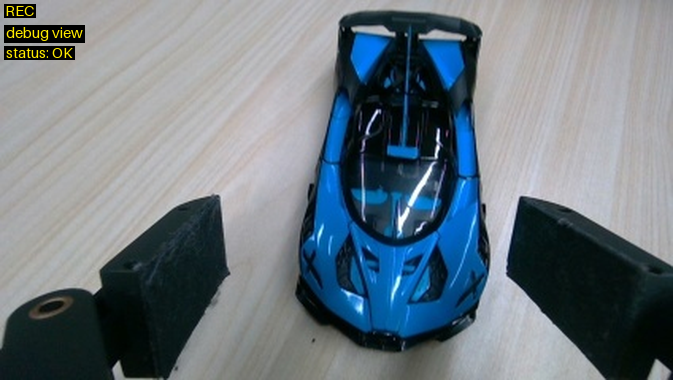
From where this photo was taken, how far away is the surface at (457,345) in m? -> 0.126 m
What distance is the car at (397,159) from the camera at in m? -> 0.136 m
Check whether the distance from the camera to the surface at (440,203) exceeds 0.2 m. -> no
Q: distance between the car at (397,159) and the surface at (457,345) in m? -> 0.073 m
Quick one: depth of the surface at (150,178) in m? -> 0.165 m
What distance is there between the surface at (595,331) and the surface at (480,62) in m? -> 0.168 m
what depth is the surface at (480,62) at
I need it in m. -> 0.199 m
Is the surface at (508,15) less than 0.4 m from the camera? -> yes
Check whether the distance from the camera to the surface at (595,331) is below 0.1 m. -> yes
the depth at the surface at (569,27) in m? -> 0.213 m
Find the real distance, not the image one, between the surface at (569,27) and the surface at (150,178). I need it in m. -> 0.258 m
